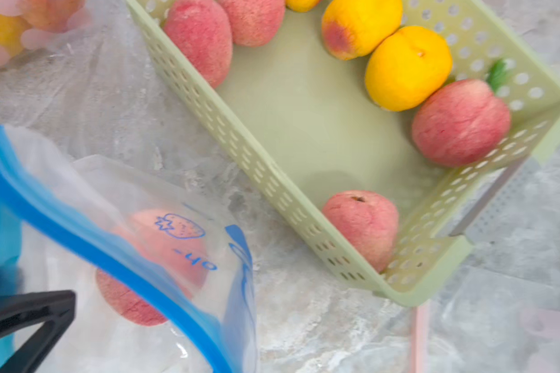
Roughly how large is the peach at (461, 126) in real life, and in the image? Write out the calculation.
True size ≈ 6.5 cm
Edge pixels: (432, 95), (487, 153)
Apparent size = √((487 - 432)² + (153 - 95)²) = 80 px
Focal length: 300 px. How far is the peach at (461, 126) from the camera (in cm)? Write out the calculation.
Distance = focal length · true size / apparent size = 300 · 6.5 / 80 = 24.4 cm
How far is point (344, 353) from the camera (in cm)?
26.4
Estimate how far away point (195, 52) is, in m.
0.24
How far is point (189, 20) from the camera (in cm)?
24.4
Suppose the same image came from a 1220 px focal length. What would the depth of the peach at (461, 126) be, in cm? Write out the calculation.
Distance = focal length · true size / apparent size = 1220 · 6.5 / 80 = 99.1 cm
